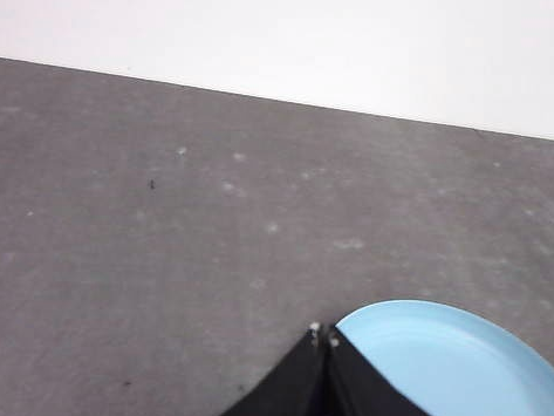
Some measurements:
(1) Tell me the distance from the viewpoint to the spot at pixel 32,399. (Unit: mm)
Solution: roughly 327 millimeters
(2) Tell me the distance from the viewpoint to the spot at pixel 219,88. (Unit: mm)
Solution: roughly 789 millimeters
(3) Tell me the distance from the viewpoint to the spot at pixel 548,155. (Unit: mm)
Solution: roughly 853 millimeters
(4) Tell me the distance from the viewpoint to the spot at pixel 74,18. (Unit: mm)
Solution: roughly 715 millimeters
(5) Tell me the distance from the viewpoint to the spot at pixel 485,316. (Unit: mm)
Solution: roughly 475 millimeters
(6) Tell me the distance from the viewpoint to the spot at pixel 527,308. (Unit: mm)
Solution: roughly 498 millimeters
